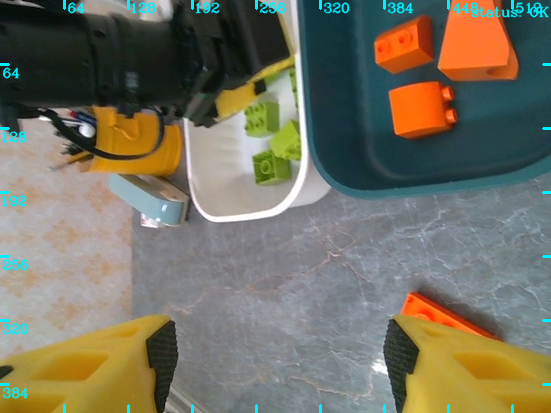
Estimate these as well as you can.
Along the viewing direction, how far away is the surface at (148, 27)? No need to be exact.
From the lens, the surface at (148, 27) is about 21 cm away.

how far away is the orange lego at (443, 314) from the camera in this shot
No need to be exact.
The photo places the orange lego at (443, 314) at a depth of 23 cm.

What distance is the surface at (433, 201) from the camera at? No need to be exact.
The range from the camera to the surface at (433, 201) is 25 cm.

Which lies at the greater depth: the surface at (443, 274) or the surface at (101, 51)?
As for the surface at (443, 274) and the surface at (101, 51), the farther away is the surface at (443, 274).

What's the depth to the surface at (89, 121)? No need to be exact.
Looking through the camera, the surface at (89, 121) is about 40 cm away.

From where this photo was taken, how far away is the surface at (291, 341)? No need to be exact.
The camera's distance to the surface at (291, 341) comes out to 35 cm.

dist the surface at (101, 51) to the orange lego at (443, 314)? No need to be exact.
The real-world distance between the surface at (101, 51) and the orange lego at (443, 314) is approximately 27 cm.

